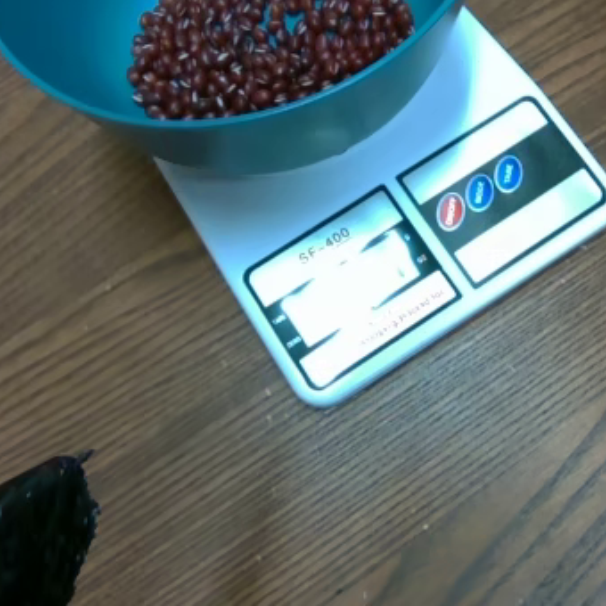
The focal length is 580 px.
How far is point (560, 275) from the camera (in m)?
0.241
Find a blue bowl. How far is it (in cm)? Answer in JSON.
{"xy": [61, 9], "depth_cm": 21.1}
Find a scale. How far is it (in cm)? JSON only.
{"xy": [369, 243], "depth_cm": 23.1}
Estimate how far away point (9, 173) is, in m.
0.275
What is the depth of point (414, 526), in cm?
21.5
